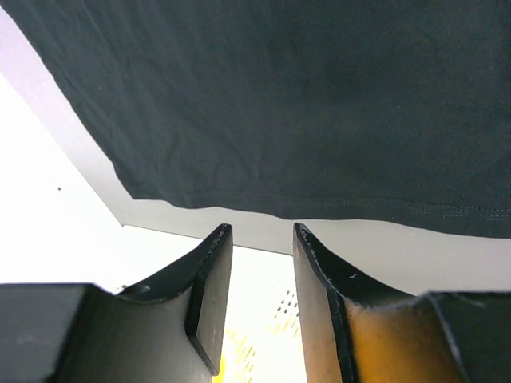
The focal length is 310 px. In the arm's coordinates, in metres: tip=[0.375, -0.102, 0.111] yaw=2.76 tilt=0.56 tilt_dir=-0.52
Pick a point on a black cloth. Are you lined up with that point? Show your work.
Black cloth: pixel (332, 109)
Where the gripper would land: (335, 137)
Offset right in the image ~ -0.005 m
Offset up in the image ~ 0.018 m
Image right, in the arm's axes = (cos(yaw), sin(yaw)) = (cos(2.76), sin(2.76)) = (-0.928, 0.372)
Image up, in the arm's axes = (-sin(yaw), cos(yaw)) = (-0.372, -0.928)
Move = offset right * image right + offset up * image up = -0.005 * (-0.928, 0.372) + 0.018 * (-0.372, -0.928) = (-0.002, -0.019) m
New position = tip + move = (0.375, -0.102) + (-0.002, -0.019) = (0.373, -0.121) m
Length of the move = sqrt((-0.002)**2 + (-0.019)**2) = 0.019 m
Lined up (within 0.02 m)? 0.019 < 0.02, so yes
